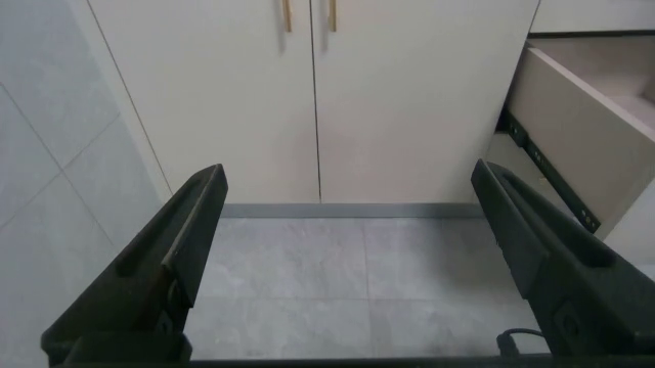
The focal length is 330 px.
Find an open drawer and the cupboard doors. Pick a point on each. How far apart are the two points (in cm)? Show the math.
Open drawer: at (583, 112), depth ≈ 50.4 cm
Cupboard doors: at (317, 82), depth ≈ 68.8 cm
Gap across the image ≈ 43.0 cm
Depth gap = 68.8 - 50.4 = 18.4 cm
Straight-line distance = √(gap across the image² + depth gap²) = √(43.0² + 18.4²) = 46.8 cm
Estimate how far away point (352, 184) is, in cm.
87.8
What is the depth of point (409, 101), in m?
0.716
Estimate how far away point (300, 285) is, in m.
0.848
